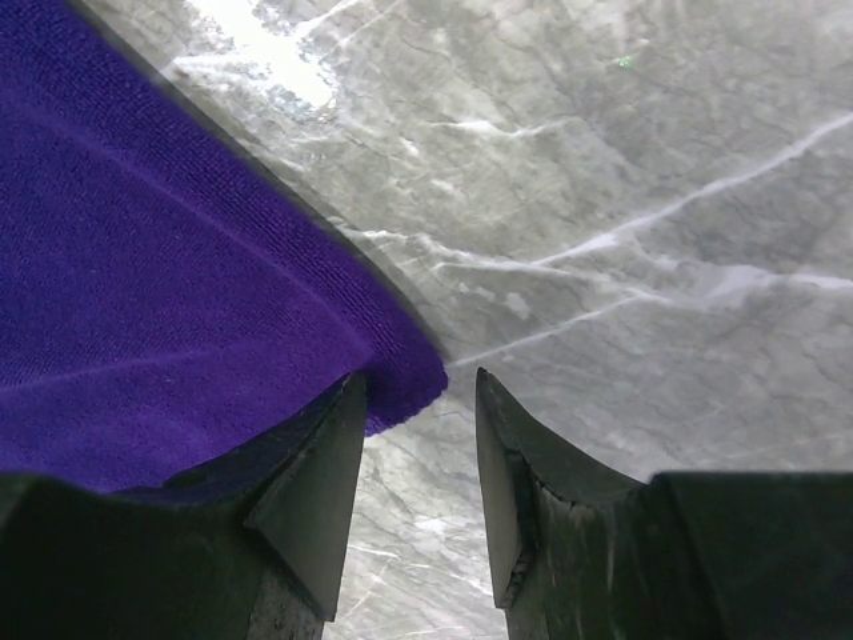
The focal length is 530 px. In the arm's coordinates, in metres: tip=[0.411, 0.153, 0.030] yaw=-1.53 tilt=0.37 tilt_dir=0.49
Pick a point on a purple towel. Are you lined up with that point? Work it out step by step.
Purple towel: pixel (179, 307)
Spot straight below the gripper: (426, 357)
Gap right in the image ~ -0.078 m
Gap up in the image ~ 0.012 m
Image right, in the arm's axes = (cos(yaw), sin(yaw)) = (cos(-1.53), sin(-1.53)) = (0.041, -0.999)
Image up, in the arm's axes = (-sin(yaw), cos(yaw)) = (0.999, 0.041)
Move = gap right * image right + gap up * image up = -0.078 * (0.041, -0.999) + 0.012 * (0.999, 0.041) = (0.009, 0.078) m
New position = tip + move = (0.411, 0.153) + (0.009, 0.078) = (0.420, 0.231) m
Length of the move = sqrt(0.009**2 + 0.078**2) = 0.079 m
Lined up (within 0.02 m)? 0.079 >= 0.02, so no
